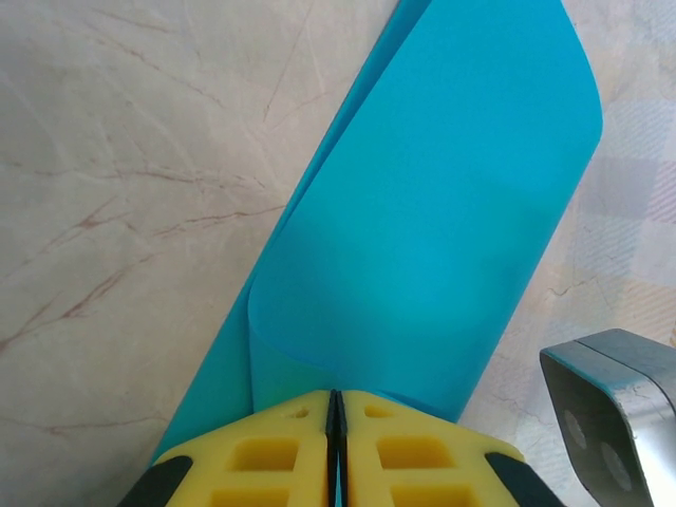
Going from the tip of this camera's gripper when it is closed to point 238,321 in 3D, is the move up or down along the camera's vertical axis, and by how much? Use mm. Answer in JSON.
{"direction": "up", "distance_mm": 23}

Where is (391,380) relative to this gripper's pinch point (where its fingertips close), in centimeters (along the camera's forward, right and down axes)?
(1.6, 1.5, -0.2)

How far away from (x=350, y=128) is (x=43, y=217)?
54mm

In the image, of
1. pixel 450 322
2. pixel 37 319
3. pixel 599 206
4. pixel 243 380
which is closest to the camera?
pixel 37 319

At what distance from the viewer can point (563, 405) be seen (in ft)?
0.360

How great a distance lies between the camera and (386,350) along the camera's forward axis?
10.5 centimetres

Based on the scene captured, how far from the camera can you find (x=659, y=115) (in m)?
0.242

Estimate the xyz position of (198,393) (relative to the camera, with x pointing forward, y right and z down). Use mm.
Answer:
(71, -23, 24)

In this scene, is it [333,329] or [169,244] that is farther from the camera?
[333,329]

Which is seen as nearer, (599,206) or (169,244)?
(169,244)

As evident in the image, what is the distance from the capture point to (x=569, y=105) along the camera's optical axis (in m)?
0.145

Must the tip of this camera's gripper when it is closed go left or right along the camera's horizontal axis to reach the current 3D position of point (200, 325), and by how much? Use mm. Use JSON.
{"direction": "left", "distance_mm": 23}

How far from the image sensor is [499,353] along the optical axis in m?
0.155

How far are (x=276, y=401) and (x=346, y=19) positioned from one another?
0.074m

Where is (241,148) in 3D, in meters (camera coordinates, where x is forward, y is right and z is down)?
(0.067, -0.015, -0.017)

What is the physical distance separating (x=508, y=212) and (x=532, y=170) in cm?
1.9

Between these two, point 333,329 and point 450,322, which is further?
point 450,322

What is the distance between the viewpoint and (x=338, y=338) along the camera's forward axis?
0.303ft

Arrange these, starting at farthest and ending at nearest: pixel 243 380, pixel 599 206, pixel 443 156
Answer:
pixel 599 206 > pixel 443 156 > pixel 243 380

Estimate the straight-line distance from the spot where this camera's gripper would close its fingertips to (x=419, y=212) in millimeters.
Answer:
51

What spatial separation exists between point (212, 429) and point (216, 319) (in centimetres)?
2.1

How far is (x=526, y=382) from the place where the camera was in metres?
0.182

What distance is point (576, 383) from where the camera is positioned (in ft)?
0.320

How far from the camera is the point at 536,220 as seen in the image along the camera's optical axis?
0.149 m

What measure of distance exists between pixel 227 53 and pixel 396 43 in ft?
0.127

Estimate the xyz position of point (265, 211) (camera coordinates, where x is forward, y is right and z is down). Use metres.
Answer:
(0.072, -0.012, -0.007)

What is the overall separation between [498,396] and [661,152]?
0.714 ft
